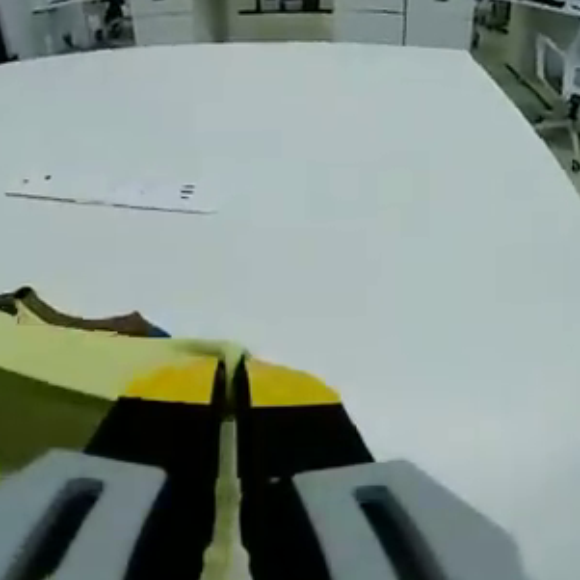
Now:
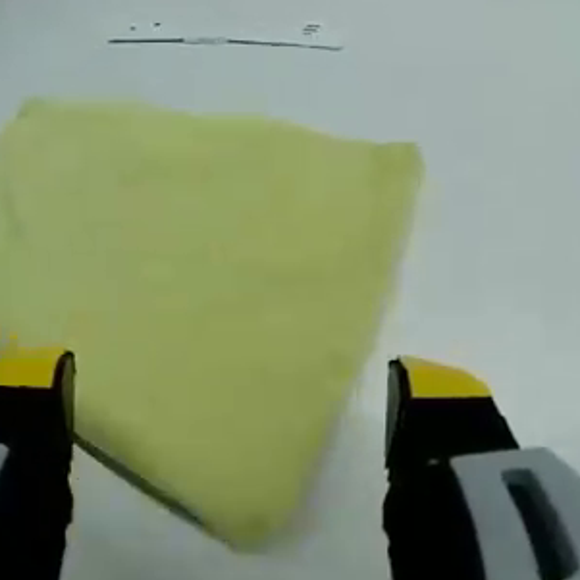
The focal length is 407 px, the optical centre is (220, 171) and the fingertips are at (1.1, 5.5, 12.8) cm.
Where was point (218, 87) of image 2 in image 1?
[110, 261]
